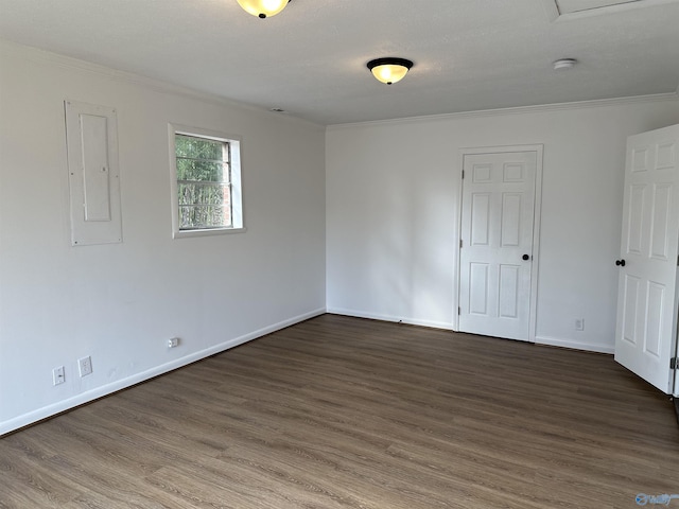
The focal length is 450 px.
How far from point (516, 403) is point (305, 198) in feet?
11.4

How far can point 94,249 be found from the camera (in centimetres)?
342

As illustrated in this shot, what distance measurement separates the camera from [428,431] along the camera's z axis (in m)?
3.01

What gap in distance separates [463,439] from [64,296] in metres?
2.92

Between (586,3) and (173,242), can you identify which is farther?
(173,242)

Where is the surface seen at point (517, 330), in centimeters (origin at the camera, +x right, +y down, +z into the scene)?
(198, 85, 503)

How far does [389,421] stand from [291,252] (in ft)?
9.35

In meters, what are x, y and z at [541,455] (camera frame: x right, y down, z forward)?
(1.21, 1.20, 2.70)

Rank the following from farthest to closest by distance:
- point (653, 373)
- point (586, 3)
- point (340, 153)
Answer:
point (340, 153) > point (653, 373) > point (586, 3)

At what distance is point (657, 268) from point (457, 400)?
194 cm

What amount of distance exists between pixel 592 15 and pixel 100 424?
3943 millimetres

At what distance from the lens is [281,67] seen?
338cm

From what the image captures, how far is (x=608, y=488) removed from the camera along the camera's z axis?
2381mm

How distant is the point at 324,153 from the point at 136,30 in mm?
3548

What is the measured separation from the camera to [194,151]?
14.2 ft

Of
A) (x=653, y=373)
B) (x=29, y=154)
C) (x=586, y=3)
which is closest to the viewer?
(x=586, y=3)

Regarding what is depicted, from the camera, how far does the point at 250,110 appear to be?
15.7 ft

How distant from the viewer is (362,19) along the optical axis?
251cm

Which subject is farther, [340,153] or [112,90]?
[340,153]

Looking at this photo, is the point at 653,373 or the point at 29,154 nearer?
the point at 29,154

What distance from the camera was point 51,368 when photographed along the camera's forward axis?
3.17 metres

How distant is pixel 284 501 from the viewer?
2295 mm

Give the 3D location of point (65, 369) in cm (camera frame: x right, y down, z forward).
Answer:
(-198, 83, 326)
